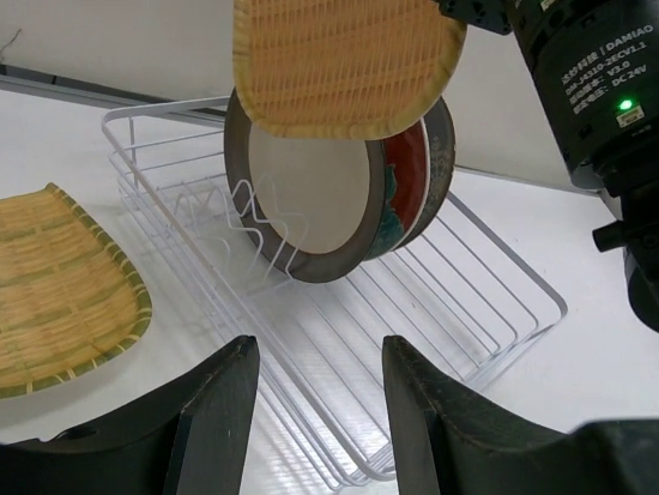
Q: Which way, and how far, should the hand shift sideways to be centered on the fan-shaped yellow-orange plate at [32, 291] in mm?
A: 263 mm to the left.
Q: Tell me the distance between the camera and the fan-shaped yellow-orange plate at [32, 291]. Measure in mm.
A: 412 mm.
